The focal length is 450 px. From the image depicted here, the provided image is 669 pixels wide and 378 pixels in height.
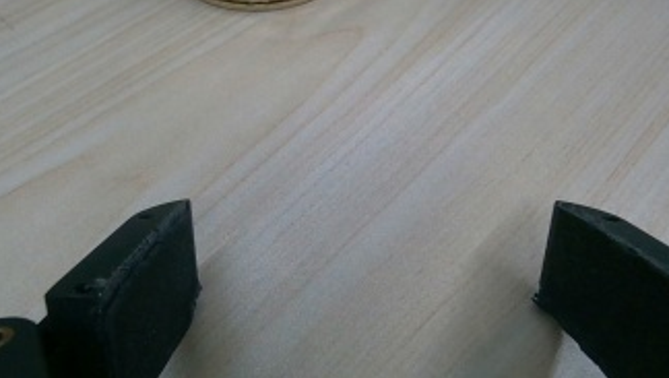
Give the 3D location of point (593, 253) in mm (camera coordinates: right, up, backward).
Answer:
(44, -11, -76)

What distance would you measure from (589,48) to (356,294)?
0.110m

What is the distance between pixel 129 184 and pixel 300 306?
57mm

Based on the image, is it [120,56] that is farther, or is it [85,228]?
[120,56]

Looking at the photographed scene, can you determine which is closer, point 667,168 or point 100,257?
point 100,257

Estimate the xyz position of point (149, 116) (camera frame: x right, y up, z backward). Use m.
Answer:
(-0.054, 0.021, -0.130)

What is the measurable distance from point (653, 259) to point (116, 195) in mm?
116

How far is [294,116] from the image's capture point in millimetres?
130

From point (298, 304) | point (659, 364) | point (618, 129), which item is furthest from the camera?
point (618, 129)

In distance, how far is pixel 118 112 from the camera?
0.427 ft

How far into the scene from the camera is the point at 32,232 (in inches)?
4.39

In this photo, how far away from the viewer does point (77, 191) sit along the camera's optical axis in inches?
4.62

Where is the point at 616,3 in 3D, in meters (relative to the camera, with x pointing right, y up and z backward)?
(0.097, 0.064, -0.154)

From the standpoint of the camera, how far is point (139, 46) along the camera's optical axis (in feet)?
0.470

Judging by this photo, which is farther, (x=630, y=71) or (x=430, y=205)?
(x=630, y=71)

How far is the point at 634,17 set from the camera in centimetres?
15.1

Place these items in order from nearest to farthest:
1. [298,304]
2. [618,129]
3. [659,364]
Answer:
[659,364], [298,304], [618,129]

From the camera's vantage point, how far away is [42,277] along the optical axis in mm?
106

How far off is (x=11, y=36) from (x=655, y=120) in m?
0.201

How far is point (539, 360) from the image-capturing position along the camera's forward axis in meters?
0.097

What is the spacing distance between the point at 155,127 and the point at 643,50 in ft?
0.500

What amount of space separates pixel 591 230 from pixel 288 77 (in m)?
0.093

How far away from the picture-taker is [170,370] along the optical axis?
9.6 centimetres
